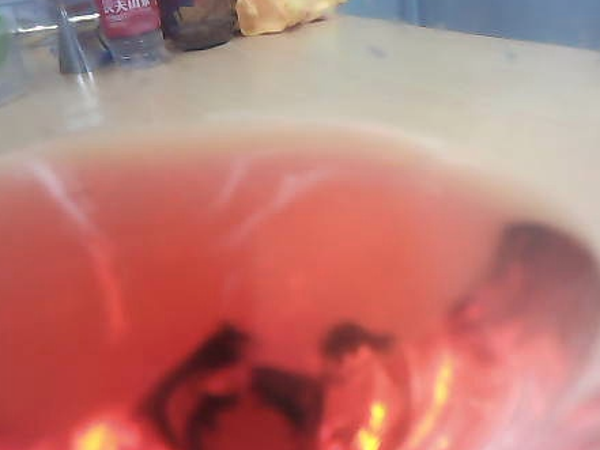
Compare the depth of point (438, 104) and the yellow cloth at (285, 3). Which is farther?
the yellow cloth at (285, 3)
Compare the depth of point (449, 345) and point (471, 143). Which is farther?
point (471, 143)
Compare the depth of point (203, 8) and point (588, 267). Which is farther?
point (203, 8)
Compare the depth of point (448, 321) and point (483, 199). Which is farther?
point (483, 199)
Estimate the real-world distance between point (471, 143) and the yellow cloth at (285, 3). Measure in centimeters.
51 cm
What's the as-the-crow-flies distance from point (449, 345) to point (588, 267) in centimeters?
9 cm
